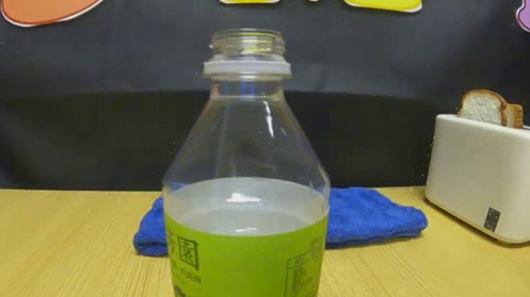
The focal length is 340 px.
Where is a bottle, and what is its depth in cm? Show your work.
Location: (246, 181)
Edge pixels: (165, 224), (326, 224)
Span in the image = 326 - 165 = 161 px
Physical span ≈ 5.1 cm
Distance from the camera = focal length * physical span / span in the image = 340 * 5.1 / 161 = 10.8 cm
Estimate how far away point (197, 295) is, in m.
0.10
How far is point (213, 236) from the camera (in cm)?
9.6
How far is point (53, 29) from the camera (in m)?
0.42
